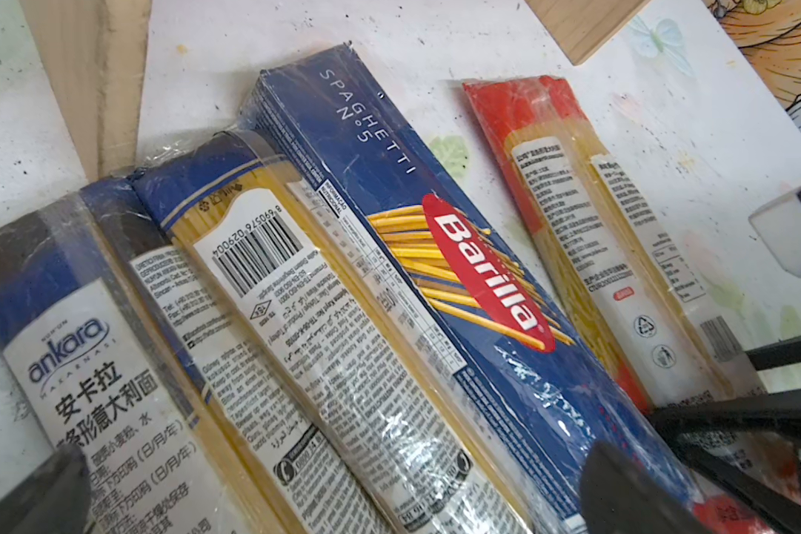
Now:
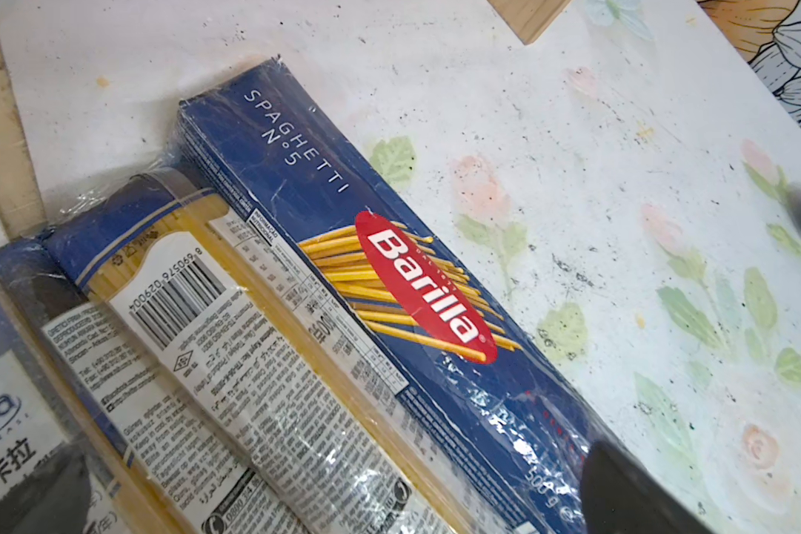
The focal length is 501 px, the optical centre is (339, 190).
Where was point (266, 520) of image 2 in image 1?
[329, 475]
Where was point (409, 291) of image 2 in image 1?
[472, 274]
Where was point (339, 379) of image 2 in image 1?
[405, 348]
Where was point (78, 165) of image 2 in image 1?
[156, 123]
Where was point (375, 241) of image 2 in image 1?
[441, 223]
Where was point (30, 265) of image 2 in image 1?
[119, 203]
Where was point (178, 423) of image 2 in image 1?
[250, 370]
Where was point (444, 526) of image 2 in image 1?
[503, 502]
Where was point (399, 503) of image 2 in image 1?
[461, 474]
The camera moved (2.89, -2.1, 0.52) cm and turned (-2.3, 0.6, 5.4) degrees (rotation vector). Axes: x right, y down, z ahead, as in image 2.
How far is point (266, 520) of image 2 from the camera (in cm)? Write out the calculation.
Match in image 1: (329, 475)
Lens distortion: small, but non-square pixels can throw off triangulation
Depth ≈ 17.5 cm
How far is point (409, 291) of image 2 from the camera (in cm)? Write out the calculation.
Match in image 1: (472, 274)
Lens distortion: small
Corrected for the turn = (472, 274) rotated by (2.3, -0.6, -5.4) degrees = (472, 241)
Disparity in x = 472 - 409 = 63 px
Pixels from centre = 472 - 339 = 133 px
Depth = (focal length · move right - pixels from centre · move ahead) / disparity = (501 · 2.89 - 133 · 0.52) / 63 = (1447.89 - 69.16) / 63 = 1378.73 / 63 = 21.9 cm
